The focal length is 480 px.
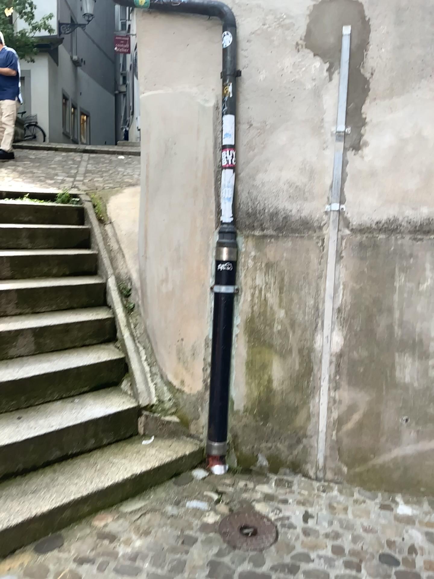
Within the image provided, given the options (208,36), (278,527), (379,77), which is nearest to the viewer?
(278,527)

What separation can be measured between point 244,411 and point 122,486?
735mm

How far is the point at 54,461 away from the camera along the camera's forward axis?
7.79ft

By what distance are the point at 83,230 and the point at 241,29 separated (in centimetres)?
216

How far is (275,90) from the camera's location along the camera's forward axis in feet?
8.48

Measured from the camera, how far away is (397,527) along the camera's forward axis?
2.13 meters

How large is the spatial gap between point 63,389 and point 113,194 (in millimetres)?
2452

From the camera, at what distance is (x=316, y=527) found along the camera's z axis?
2.12 metres

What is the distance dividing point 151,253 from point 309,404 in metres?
1.23

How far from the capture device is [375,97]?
2.46 metres

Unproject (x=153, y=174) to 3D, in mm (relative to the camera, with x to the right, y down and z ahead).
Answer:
(-364, -635, 2809)

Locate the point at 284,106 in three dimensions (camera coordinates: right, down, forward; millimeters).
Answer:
(368, -947, 2582)

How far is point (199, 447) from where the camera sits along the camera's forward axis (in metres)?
2.63

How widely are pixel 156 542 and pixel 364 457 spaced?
1.13 metres

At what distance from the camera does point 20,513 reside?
6.48ft

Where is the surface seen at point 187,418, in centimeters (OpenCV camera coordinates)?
(-16, 76, 273)

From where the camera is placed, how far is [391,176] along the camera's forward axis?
244cm

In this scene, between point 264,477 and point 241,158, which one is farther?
point 241,158

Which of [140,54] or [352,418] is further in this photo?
[140,54]

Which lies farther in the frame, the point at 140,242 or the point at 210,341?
the point at 140,242

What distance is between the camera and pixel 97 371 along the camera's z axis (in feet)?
9.47

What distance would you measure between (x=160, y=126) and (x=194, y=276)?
89 centimetres

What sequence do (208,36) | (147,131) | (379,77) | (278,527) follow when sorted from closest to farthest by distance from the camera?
(278,527) → (379,77) → (208,36) → (147,131)
